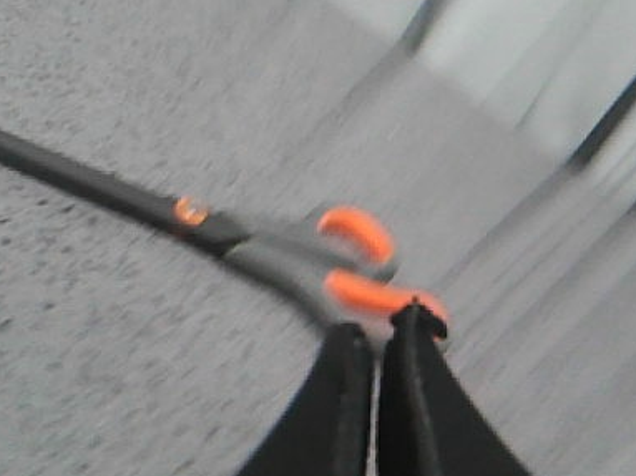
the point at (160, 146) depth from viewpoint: 31.1 centimeters
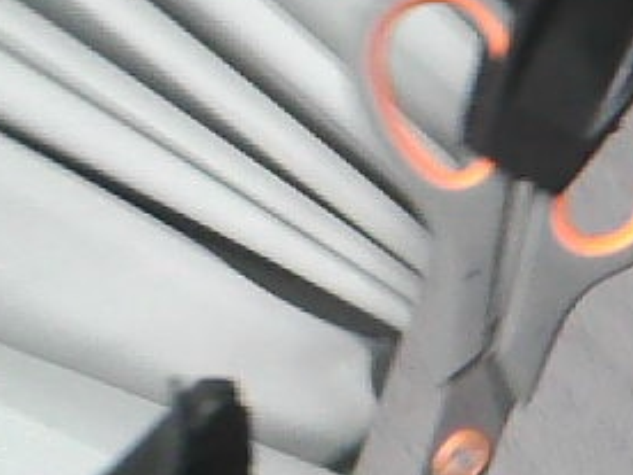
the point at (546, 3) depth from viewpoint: 21.5 centimeters
